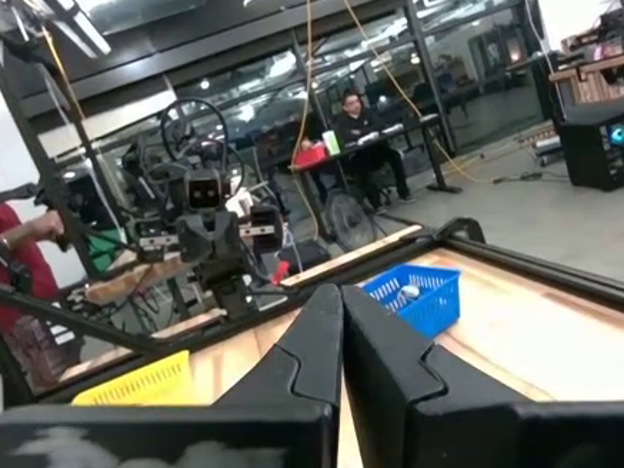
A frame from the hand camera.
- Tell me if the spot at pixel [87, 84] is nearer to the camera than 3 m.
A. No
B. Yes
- A
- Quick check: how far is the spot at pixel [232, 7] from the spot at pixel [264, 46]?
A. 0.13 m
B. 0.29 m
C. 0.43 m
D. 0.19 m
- C
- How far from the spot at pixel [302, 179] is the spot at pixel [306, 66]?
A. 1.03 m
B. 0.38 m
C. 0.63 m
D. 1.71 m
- A
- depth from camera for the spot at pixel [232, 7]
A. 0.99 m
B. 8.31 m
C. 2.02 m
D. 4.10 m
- D
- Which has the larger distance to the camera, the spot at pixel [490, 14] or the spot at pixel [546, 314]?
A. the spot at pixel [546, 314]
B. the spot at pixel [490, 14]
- B
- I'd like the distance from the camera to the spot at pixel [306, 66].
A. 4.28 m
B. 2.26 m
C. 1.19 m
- A
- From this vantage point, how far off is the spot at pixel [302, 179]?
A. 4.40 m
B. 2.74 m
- A
